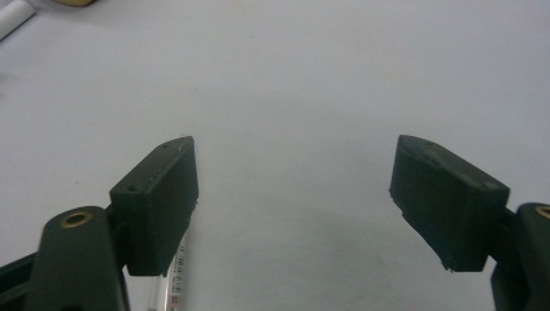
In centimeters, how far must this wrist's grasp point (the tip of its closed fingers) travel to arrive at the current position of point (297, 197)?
3.1

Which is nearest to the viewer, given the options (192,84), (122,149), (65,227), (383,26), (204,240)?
(65,227)

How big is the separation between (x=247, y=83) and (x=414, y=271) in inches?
5.41

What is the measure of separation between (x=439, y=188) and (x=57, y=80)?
8.89 inches

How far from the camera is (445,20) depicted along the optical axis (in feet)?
0.696

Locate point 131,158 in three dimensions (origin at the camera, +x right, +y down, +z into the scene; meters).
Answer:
(-0.078, 0.002, 0.153)

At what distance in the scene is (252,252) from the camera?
0.126 metres

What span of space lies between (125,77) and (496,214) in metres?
0.204

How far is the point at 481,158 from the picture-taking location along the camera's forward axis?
14.9cm

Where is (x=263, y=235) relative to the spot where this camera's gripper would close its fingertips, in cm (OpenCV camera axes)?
(-1.4, 3.0, 1.7)

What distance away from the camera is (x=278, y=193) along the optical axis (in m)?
0.141

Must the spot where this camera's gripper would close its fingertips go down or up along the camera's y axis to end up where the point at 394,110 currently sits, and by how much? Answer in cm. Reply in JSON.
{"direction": "up", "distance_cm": 3.3}

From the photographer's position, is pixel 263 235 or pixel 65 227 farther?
pixel 263 235

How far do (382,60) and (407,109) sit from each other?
1.73 inches

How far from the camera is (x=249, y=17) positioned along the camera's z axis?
21.8 centimetres

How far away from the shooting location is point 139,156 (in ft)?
0.503

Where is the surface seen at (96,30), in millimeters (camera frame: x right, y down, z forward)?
(-136, -96, 214)

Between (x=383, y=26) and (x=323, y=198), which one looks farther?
(x=383, y=26)

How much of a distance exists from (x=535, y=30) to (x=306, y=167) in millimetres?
204

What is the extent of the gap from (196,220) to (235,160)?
3.7cm

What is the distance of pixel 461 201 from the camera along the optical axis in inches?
2.79

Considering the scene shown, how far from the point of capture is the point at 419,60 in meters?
0.189

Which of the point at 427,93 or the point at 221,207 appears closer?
the point at 221,207

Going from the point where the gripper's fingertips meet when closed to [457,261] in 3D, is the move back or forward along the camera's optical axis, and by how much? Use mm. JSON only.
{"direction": "back", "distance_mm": 38}

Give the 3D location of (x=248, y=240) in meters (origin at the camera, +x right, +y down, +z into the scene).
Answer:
(-0.012, 0.039, 0.129)

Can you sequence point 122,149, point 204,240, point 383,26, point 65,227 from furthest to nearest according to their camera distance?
point 383,26 → point 122,149 → point 204,240 → point 65,227

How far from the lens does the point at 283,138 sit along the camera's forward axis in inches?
6.23
